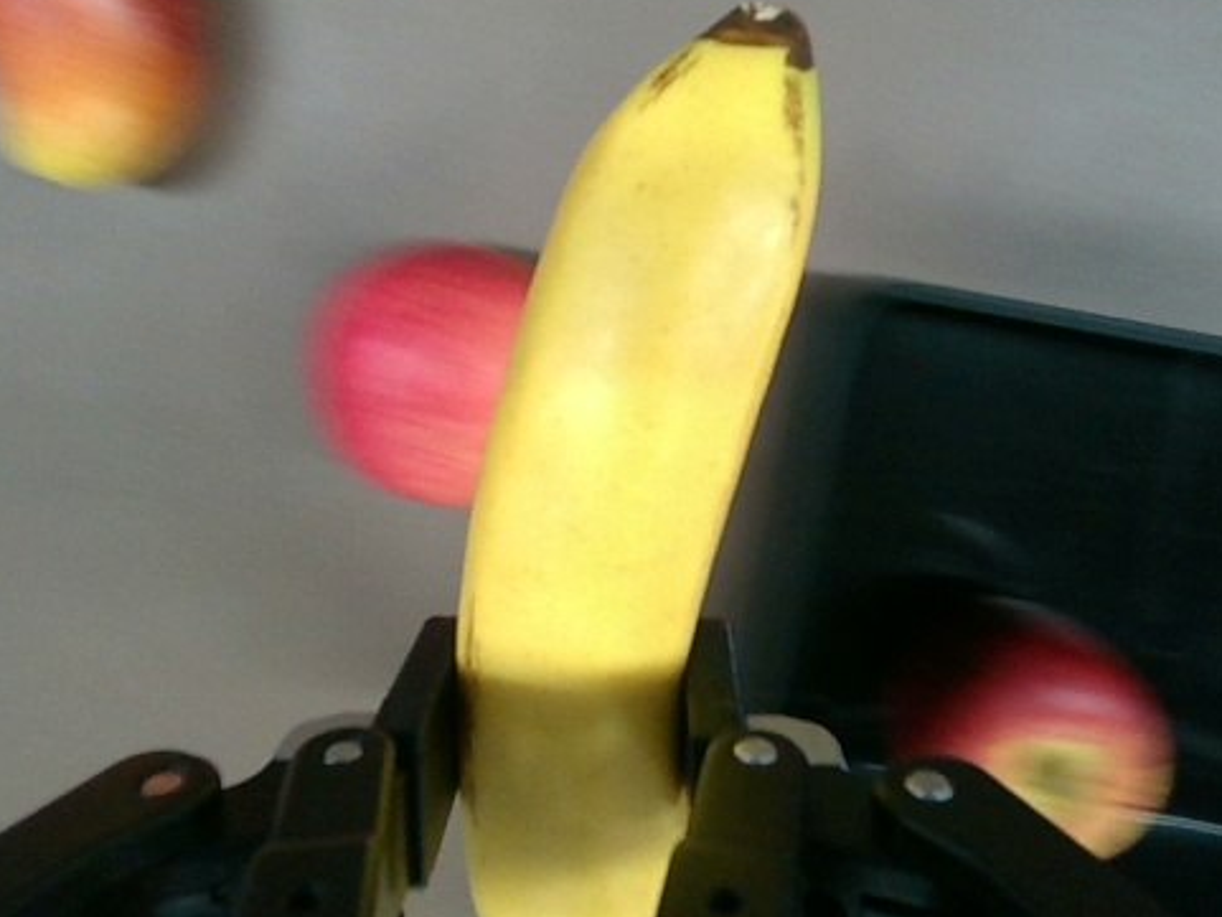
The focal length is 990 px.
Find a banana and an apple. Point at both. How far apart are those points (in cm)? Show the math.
Banana: at (674, 252), depth ≈ 12.3 cm
Apple: at (410, 339), depth ≈ 25.6 cm
Difference in the image plane ≈ 6.4 cm
Depth difference = 25.6 - 12.3 = 13.3 cm
Straight-line distance = √(difference in the image plane² + depth difference²) = √(6.4² + 13.3²) = 14.8 cm
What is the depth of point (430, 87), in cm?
31.0
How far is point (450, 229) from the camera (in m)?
0.32
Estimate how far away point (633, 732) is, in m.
0.13
